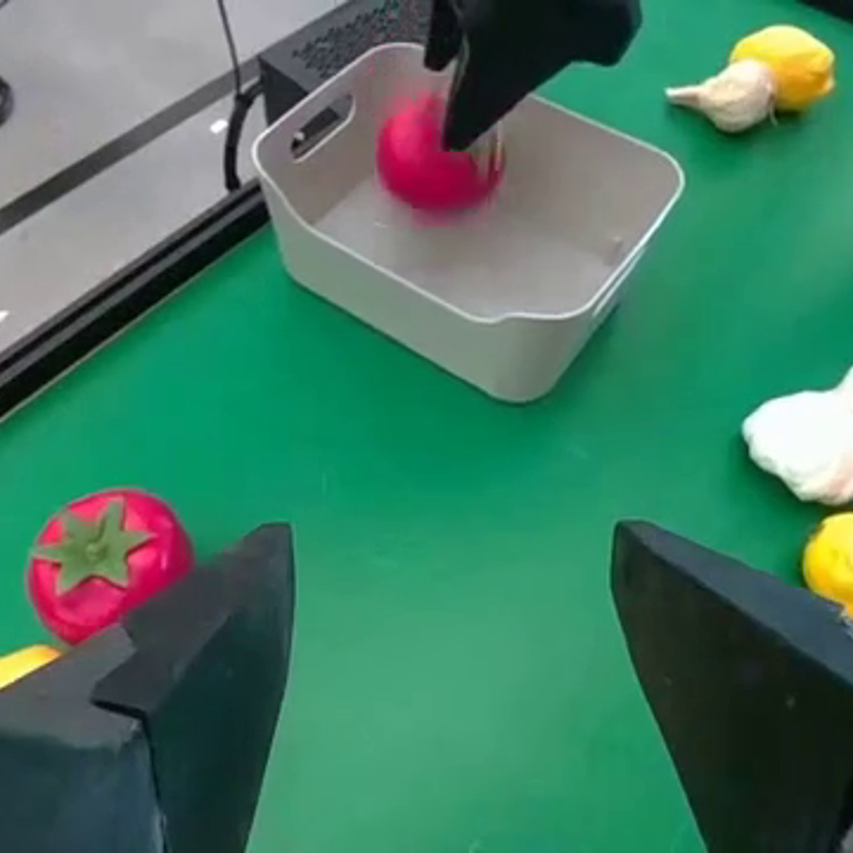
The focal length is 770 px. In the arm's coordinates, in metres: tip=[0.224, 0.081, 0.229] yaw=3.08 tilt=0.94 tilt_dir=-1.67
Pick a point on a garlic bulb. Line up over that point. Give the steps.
Garlic bulb: pixel (809, 434)
Where the gripper would land: (380, 811)
Offset right in the picture ~ 0.201 m
Offset up in the picture ~ 0.155 m
Picture right, in the arm's axes = (cos(yaw), sin(yaw)) = (cos(3.08), sin(3.08)) = (-0.998, 0.062)
Picture up, in the arm's axes = (-sin(yaw), cos(yaw)) = (-0.062, -0.998)
Move = offset right * picture right + offset up * picture up = 0.201 * (-0.998, 0.062) + 0.155 * (-0.062, -0.998) = (-0.210, -0.142) m
Target = tip + move = (0.224, 0.081) + (-0.210, -0.142) = (0.014, -0.061) m
Distance to move = sqrt((-0.210)**2 + (-0.142)**2) = 0.254 m
Already lined up (within 0.02 m)? 0.254 >= 0.02, so no
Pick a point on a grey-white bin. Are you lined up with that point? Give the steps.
Grey-white bin: pixel (486, 285)
Where the gripper would land: (380, 811)
Offset right in the picture ~ 0.063 m
Offset up in the picture ~ 0.279 m
Picture right, in the arm's axes = (cos(yaw), sin(yaw)) = (cos(3.08), sin(3.08)) = (-0.998, 0.062)
Picture up, in the arm's axes = (-sin(yaw), cos(yaw)) = (-0.062, -0.998)
Move = offset right * picture right + offset up * picture up = 0.063 * (-0.998, 0.062) + 0.279 * (-0.062, -0.998) = (-0.080, -0.275) m
Target = tip + move = (0.224, 0.081) + (-0.080, -0.275) = (0.144, -0.194) m
Distance to move = sqrt((-0.080)**2 + (-0.275)**2) = 0.286 m
Lined up (within 0.02 m)? 0.286 >= 0.02, so no
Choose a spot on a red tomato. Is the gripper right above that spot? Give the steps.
Red tomato: pixel (114, 543)
Where the gripper would land: (380, 811)
Offset right in the picture ~ -0.105 m
Offset up in the picture ~ 0.086 m
Picture right, in the arm's axes = (cos(yaw), sin(yaw)) = (cos(3.08), sin(3.08)) = (-0.998, 0.062)
Picture up, in the arm's axes = (-sin(yaw), cos(yaw)) = (-0.062, -0.998)
Move = offset right * picture right + offset up * picture up = -0.105 * (-0.998, 0.062) + 0.086 * (-0.062, -0.998) = (0.099, -0.092) m
Target = tip + move = (0.224, 0.081) + (0.099, -0.092) = (0.323, -0.011) m
Distance to move = sqrt(0.099**2 + (-0.092)**2) = 0.135 m
Lined up (within 0.02 m)? 0.135 >= 0.02, so no
